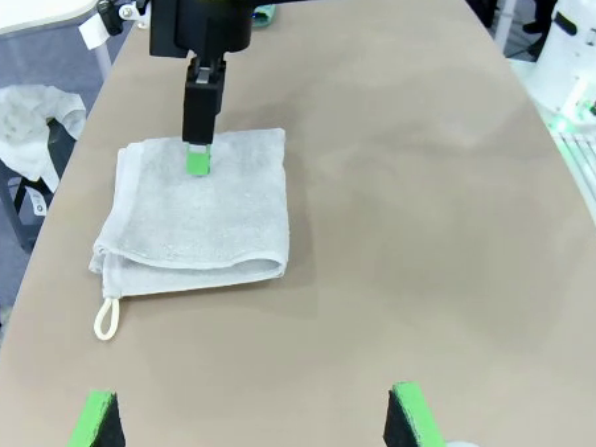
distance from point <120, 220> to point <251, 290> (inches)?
Close to 5.6 inches.
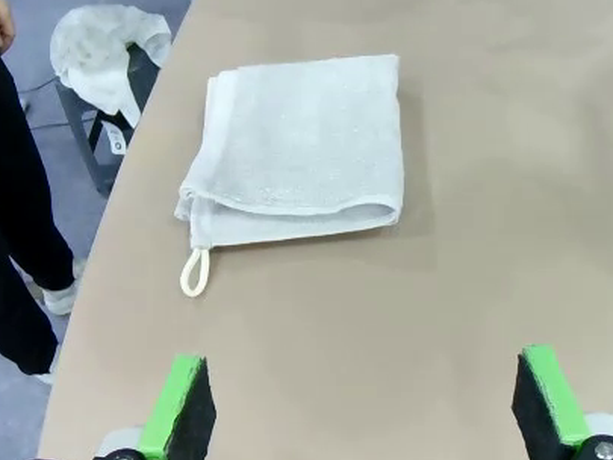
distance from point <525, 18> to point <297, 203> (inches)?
Close to 13.3 inches.
